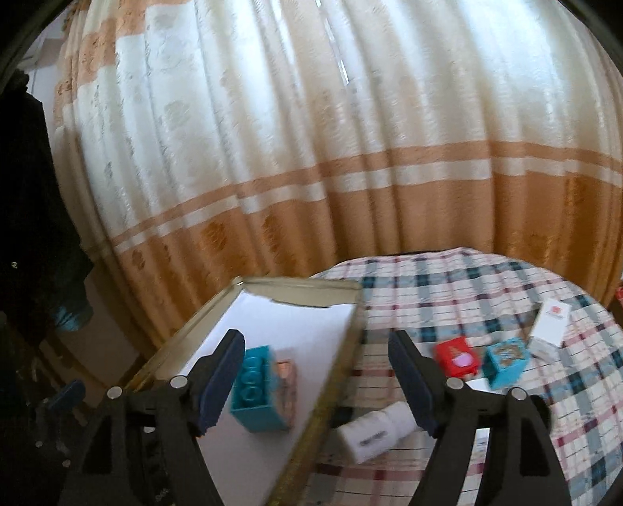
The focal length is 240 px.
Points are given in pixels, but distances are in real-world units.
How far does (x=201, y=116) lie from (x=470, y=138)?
0.583m

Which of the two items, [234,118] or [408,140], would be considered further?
[234,118]

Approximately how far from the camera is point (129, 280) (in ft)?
2.424

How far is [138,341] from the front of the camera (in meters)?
0.975

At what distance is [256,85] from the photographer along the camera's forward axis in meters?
0.407

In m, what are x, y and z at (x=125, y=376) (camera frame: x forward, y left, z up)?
(0.934, 1.067, -0.675)

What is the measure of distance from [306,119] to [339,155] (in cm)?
9.4

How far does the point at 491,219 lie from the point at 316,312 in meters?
0.345

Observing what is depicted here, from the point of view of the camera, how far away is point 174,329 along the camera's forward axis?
2.706ft

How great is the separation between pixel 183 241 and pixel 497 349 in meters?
0.727

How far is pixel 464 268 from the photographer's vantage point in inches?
12.30

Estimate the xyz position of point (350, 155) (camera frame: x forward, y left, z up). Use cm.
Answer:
(41.1, -6.9, 17.7)

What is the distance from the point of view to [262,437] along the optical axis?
0.525ft

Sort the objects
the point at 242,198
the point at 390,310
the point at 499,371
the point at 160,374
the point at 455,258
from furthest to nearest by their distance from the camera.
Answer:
1. the point at 242,198
2. the point at 455,258
3. the point at 390,310
4. the point at 160,374
5. the point at 499,371

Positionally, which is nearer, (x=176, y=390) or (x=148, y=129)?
(x=176, y=390)

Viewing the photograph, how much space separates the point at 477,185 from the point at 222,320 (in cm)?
45.5

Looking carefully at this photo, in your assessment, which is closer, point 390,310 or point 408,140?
point 390,310

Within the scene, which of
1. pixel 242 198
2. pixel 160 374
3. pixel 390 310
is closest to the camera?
pixel 160 374

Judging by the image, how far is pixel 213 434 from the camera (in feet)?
0.537

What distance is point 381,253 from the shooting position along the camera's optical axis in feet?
1.552

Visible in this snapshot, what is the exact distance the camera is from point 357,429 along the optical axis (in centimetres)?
13.5

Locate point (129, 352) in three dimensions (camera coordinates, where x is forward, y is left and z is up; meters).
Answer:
(1.010, 1.048, -0.546)

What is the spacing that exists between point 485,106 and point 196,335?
2.012 feet
